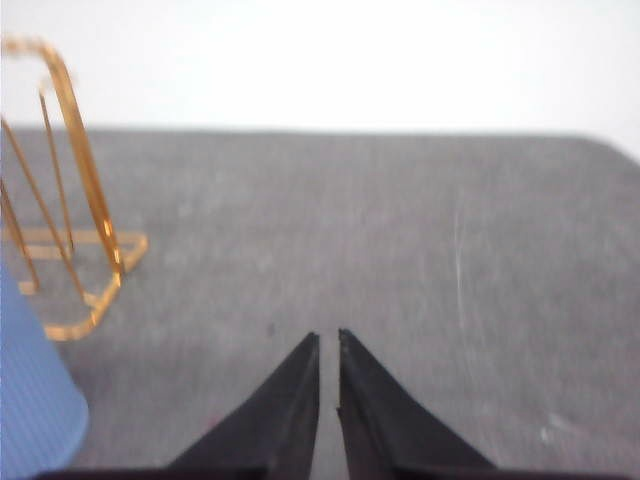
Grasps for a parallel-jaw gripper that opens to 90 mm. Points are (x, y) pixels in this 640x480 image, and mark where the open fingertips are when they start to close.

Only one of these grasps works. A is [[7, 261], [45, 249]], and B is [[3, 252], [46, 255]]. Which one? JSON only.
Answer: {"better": "A", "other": "slips"}

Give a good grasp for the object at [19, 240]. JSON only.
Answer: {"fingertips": [[5, 255], [40, 245]]}

